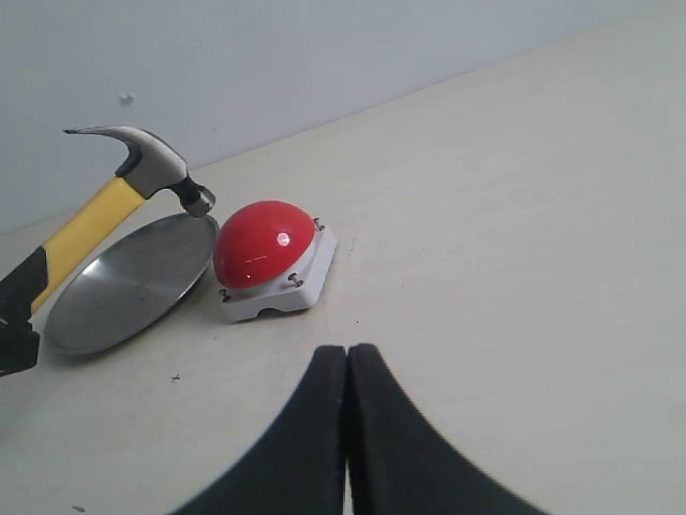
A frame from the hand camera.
Prompt: If a pointer moved straight across the picture from left to right, would it pass the red button at 265,236 before the hammer at 153,166?
[A] no
[B] yes
Response: A

Prompt: In a frame centered on the hammer at 153,166 with image x pointing right, is the x coordinate of the red button at 265,236 negative or positive?
[A] positive
[B] negative
Response: A

